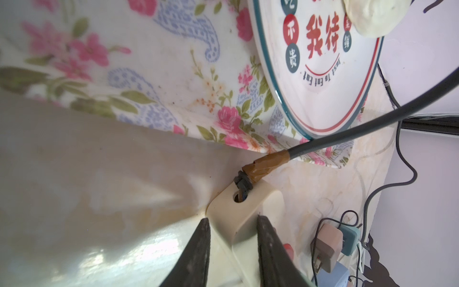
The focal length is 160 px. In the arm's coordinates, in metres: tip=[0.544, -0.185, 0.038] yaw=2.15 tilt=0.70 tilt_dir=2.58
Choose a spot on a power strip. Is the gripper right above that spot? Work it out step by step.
Power strip: pixel (261, 196)
Spot straight below the gripper: (231, 229)
Error right in the picture ≈ 0.018 m
Error up in the picture ≈ 0.017 m
Picture right, in the arm's axes = (cos(yaw), sin(yaw)) = (cos(2.15), sin(2.15)) = (-0.547, 0.837)
Picture up, in the arm's axes = (-sin(yaw), cos(yaw)) = (-0.837, -0.547)
Move = error right · picture right + error up · picture up = 0.018 · (-0.547, 0.837) + 0.017 · (-0.837, -0.547) = (-0.024, 0.006) m
Target = tip + move = (0.544, -0.185) + (-0.024, 0.006) = (0.520, -0.179) m
Distance to move = √((-0.024)² + 0.006²) = 0.025 m
Lined up (within 0.02 m)? 0.025 ≥ 0.02, so no
